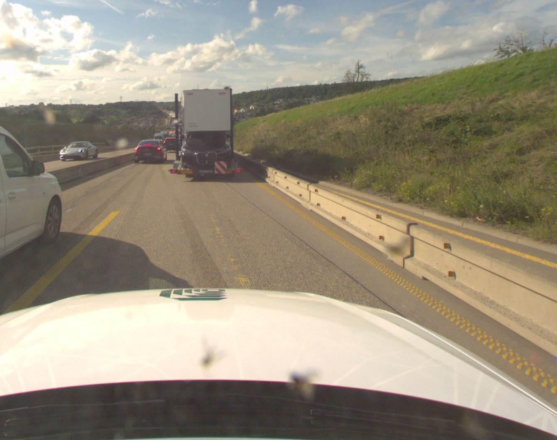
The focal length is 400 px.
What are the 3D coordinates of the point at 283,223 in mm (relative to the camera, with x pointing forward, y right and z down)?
(7383, 32, 57)

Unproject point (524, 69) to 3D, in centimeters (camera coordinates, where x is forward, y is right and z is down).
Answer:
(2239, 1204, -760)

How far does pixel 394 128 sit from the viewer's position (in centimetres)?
2019

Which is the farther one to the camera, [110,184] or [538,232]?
[110,184]

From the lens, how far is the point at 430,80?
107 ft

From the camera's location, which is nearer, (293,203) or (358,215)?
(358,215)

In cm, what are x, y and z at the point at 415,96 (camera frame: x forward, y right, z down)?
(2995, 935, -865)

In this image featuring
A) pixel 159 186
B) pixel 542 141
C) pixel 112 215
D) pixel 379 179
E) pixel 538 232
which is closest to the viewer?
pixel 538 232

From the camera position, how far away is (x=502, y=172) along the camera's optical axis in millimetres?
11845

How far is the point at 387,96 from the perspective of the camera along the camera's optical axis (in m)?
35.6

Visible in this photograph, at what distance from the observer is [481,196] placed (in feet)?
24.5

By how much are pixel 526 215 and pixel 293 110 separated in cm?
6257

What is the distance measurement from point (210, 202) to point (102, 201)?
8.60 ft

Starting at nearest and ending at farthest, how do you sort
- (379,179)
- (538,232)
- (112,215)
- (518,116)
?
(538,232) → (112,215) → (379,179) → (518,116)

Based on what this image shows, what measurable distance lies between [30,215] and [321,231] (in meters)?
4.36

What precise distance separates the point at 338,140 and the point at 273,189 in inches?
408

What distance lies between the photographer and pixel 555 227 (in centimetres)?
638

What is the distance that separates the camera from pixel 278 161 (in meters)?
21.6

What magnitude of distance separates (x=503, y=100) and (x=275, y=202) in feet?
51.9

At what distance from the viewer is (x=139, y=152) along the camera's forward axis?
888 inches

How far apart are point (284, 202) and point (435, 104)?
64.8ft

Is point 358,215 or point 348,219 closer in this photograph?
point 358,215

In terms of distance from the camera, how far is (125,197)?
999 cm
